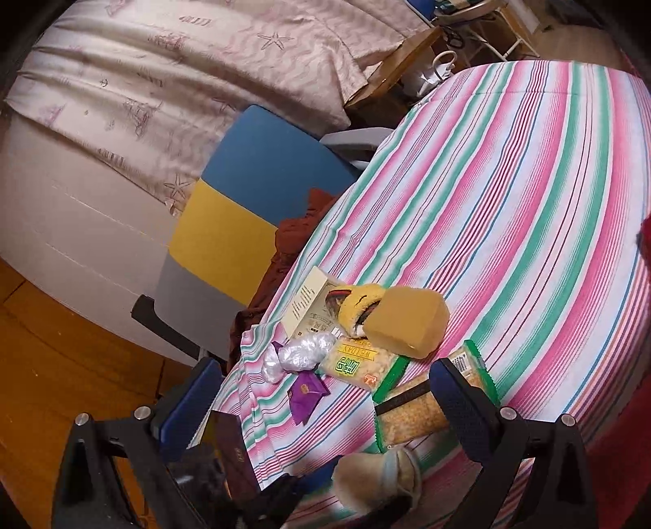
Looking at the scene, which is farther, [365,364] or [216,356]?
[216,356]

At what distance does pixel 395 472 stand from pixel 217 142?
4.125ft

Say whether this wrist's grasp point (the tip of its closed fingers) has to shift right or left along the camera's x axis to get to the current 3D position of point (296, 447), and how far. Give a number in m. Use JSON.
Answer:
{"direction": "left", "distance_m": 0.039}

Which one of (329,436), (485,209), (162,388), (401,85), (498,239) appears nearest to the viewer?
(498,239)

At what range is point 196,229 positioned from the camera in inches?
37.25

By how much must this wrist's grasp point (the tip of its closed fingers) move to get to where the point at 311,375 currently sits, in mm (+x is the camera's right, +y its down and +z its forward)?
(-17, 77, 172)

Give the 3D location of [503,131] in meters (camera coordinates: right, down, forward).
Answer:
(0.222, -0.192, 0.206)

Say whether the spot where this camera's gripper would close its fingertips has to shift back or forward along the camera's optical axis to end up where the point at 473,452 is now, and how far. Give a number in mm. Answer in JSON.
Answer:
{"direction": "back", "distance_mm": 68}

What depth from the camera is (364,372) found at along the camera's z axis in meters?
0.22

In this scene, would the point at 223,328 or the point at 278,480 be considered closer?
the point at 278,480

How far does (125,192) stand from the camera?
3.125ft

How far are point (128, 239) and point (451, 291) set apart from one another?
151.5 centimetres

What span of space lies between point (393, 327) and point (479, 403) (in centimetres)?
12.3

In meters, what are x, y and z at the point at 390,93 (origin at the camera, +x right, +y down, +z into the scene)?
(0.226, -0.660, 0.653)

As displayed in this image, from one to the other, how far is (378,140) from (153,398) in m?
1.70

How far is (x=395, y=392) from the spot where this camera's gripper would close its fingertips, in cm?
10.2

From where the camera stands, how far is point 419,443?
0.16m

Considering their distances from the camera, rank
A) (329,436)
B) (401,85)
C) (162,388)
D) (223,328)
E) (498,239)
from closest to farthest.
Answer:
(498,239), (329,436), (401,85), (223,328), (162,388)

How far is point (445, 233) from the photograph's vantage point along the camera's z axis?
0.24 meters

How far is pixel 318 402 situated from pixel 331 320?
0.11 meters

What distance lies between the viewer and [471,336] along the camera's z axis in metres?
0.17

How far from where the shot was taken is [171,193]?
101.0 centimetres

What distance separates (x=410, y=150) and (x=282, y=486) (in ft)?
1.58

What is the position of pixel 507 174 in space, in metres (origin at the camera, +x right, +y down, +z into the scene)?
(0.192, -0.116, 0.192)

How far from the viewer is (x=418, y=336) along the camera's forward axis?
6.89 inches

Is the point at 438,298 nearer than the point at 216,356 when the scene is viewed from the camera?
Yes

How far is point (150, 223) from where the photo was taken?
107.4 cm
